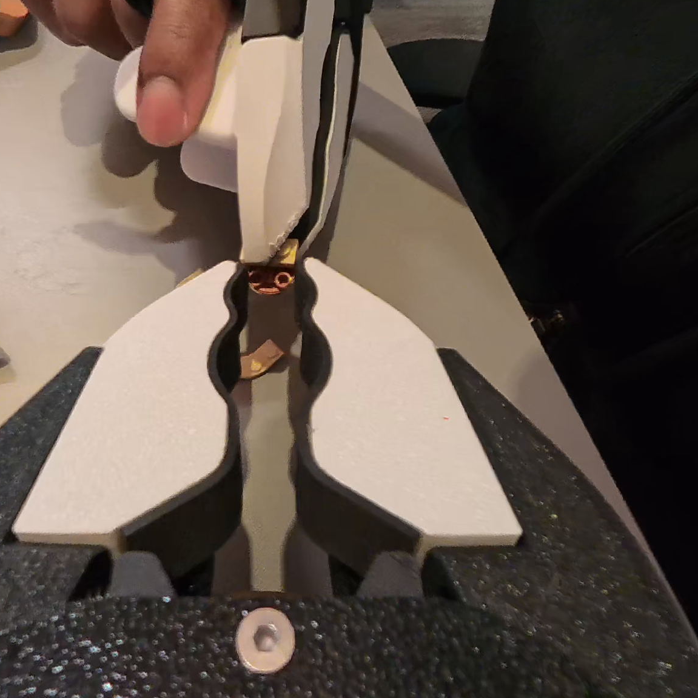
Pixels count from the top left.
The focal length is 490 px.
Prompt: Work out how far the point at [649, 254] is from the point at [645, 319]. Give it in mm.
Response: ~26mm

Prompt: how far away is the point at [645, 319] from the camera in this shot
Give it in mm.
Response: ~208mm

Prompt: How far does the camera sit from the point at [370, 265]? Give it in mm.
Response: ~215mm

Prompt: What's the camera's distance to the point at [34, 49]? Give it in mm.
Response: ~203mm

